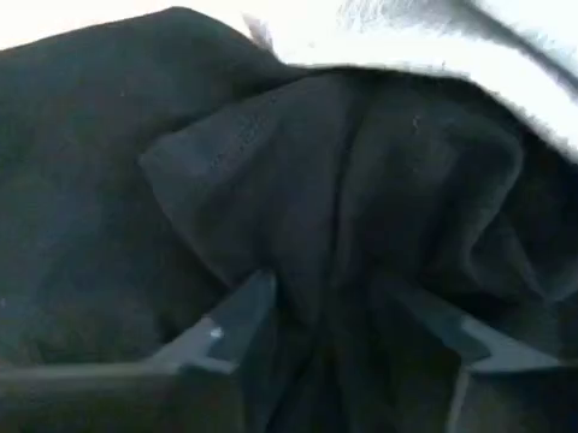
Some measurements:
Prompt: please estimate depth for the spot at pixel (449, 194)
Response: 98 mm or so.

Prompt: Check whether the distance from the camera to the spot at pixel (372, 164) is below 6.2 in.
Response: Yes

